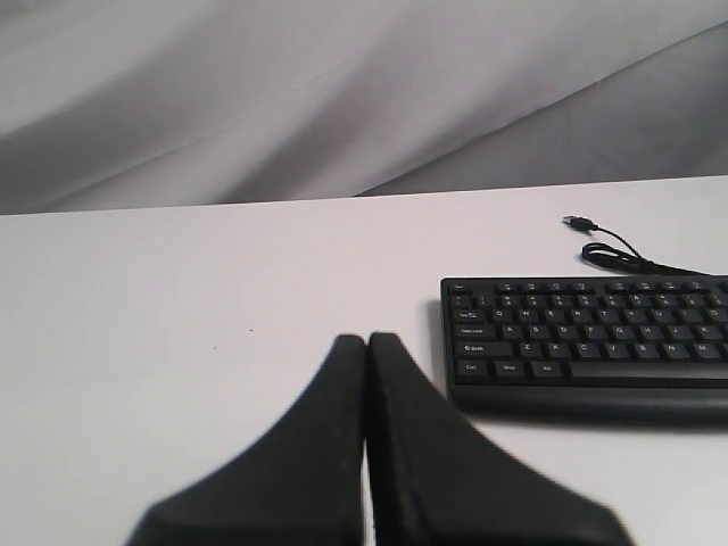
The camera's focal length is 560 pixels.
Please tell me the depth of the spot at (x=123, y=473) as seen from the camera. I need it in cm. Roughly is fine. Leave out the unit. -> 35
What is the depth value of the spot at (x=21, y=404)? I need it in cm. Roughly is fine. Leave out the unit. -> 40
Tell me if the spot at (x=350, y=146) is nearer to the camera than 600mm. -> No
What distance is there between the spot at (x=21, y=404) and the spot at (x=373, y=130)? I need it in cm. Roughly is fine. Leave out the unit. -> 54
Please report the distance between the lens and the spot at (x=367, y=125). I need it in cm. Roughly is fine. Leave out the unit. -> 78
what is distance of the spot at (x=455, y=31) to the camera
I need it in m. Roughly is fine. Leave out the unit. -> 0.71
